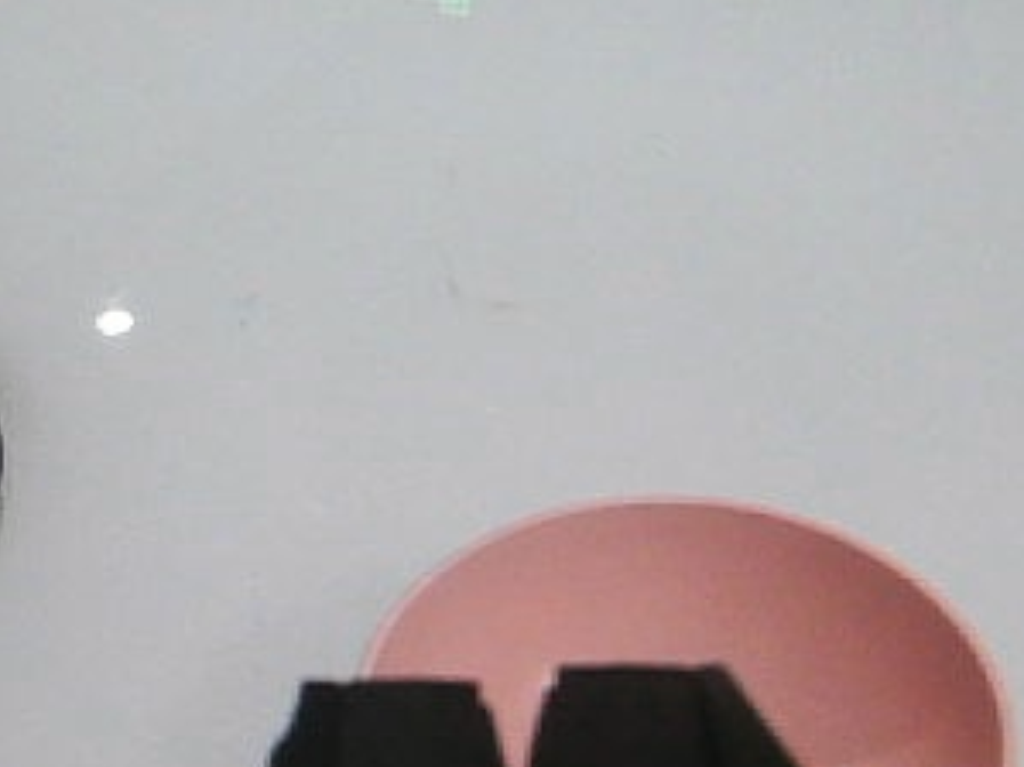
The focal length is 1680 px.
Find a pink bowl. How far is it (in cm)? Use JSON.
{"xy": [864, 672], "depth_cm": 38.7}
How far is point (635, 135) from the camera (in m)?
0.71
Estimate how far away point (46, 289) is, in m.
0.62
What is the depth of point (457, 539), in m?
0.49
